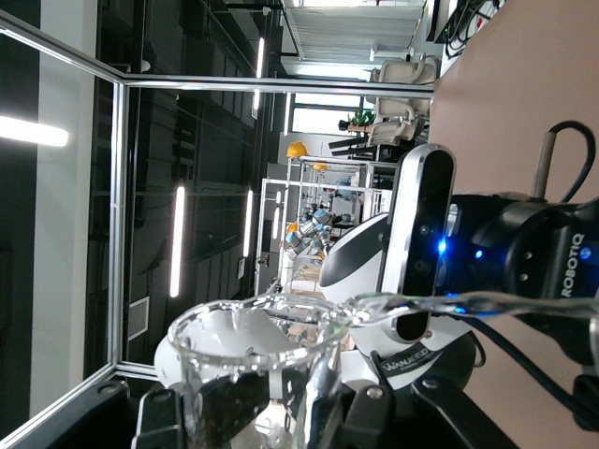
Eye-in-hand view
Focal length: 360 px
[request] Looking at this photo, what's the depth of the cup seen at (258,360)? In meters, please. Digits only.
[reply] 0.106
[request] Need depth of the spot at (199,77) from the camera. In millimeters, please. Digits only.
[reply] 1300
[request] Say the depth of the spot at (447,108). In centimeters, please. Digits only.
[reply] 101.1
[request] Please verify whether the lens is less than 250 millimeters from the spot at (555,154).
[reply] no
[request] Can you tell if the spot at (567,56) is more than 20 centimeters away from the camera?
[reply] yes
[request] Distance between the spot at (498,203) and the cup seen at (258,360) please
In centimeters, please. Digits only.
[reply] 16.6
